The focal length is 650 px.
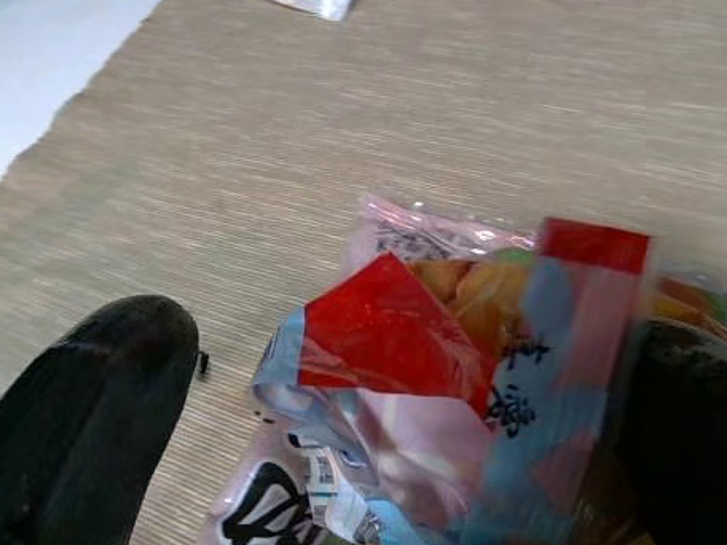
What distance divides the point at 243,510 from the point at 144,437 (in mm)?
62

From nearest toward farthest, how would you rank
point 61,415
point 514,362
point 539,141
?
1. point 61,415
2. point 514,362
3. point 539,141

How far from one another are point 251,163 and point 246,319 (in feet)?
0.234

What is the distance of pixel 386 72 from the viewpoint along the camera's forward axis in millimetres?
260

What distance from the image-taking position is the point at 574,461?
3.16 inches

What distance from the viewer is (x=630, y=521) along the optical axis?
8.9cm

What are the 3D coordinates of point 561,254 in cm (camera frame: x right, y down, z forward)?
(2.9, -0.3, 9.5)

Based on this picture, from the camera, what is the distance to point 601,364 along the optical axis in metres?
0.084

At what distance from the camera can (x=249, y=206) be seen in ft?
0.751

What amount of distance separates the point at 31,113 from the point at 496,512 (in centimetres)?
29.2

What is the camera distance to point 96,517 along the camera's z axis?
6.9cm

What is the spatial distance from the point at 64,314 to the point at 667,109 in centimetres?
21.5

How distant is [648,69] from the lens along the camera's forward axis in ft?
0.762

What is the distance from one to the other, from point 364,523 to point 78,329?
4.6cm

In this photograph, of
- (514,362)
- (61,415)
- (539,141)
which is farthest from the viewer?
(539,141)

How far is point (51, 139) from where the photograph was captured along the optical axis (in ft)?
0.908

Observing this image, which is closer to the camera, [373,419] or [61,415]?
[61,415]

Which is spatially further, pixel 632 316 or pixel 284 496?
pixel 284 496

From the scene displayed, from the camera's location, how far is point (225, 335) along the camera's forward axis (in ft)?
0.646

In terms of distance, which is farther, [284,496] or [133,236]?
[133,236]

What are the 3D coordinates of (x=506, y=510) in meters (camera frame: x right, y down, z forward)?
(0.018, 0.029, 0.080)

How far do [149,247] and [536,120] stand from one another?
144 mm

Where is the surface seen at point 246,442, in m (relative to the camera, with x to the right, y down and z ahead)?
(-0.031, 0.045, 0.171)
